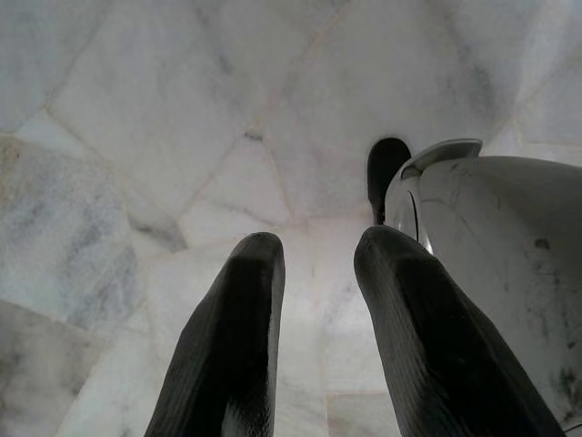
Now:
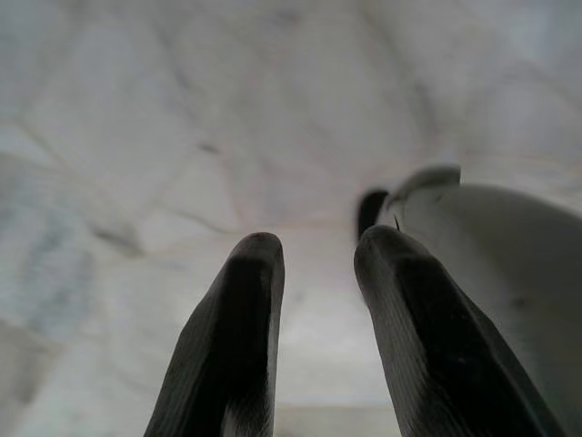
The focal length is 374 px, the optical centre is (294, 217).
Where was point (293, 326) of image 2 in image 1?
[346, 317]
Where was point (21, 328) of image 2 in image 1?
[64, 323]
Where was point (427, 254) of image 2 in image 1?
on the gripper
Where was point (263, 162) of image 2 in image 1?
[314, 152]
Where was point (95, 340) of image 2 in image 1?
[140, 334]
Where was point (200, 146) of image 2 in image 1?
[245, 135]
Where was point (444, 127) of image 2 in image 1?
[506, 111]
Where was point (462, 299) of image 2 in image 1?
on the gripper
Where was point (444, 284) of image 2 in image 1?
on the gripper
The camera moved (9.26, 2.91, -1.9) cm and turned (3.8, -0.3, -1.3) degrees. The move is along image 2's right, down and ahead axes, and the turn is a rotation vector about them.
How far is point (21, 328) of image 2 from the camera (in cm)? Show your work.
Match in image 1: (64, 323)
Lens distortion: small
Without the rotation = (64, 323) rotated by (-3.8, 0.3, 1.3) degrees = (59, 345)
Disparity in x = 59 - 21 = 38 px
Pixels from centre = 59 - 294 = -235 px
Depth = (focal length * move right - pixels from centre * move ahead) / disparity = (374 * 9.26 - (-235) * (-1.9)) / 38 = (3463.24 - 446.5) / 38 = 3016.74 / 38 = 79.4 cm
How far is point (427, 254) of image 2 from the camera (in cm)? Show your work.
Match in image 1: it moves with the camera, so can't triangulate
Estimated depth ~ 7.8 cm
